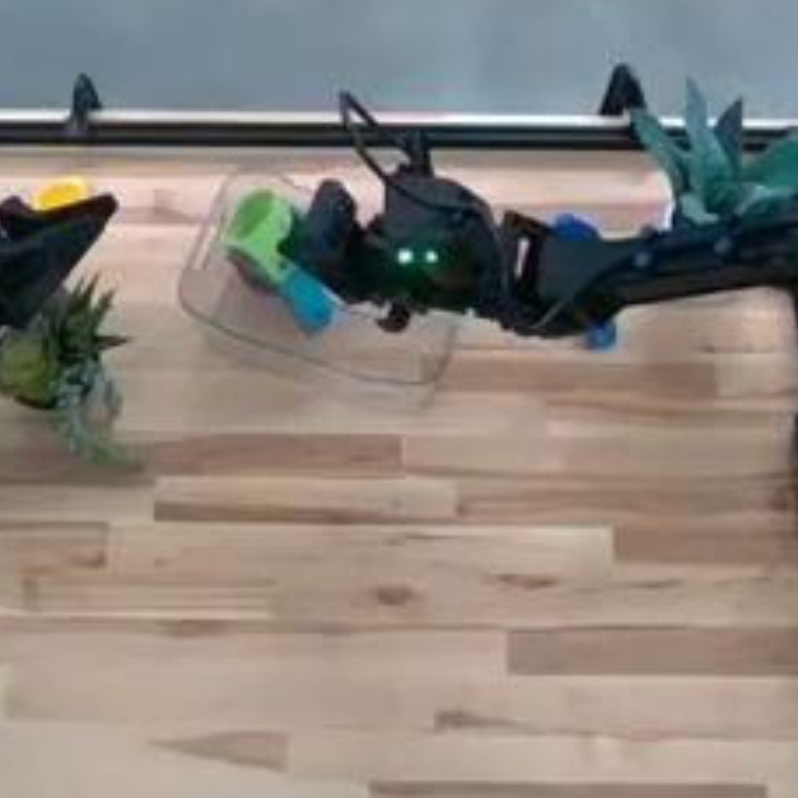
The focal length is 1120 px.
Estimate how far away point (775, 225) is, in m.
0.718
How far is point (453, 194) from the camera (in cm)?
80.9
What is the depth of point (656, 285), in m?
0.779
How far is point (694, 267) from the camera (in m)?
0.749
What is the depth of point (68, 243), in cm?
66.6
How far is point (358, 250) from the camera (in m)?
0.905
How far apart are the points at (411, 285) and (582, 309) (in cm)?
14.0
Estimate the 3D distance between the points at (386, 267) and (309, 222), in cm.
7.8
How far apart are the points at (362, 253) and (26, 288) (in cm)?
31.5
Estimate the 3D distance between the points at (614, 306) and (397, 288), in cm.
17.0
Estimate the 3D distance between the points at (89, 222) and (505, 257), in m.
0.321
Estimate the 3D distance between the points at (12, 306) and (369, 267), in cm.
32.7
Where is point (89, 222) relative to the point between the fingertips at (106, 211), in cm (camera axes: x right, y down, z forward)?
-0.5, 0.9, -2.5
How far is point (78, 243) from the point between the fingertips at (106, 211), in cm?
3.4
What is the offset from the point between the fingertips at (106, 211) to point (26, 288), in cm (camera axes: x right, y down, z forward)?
-4.3, 4.8, -2.2
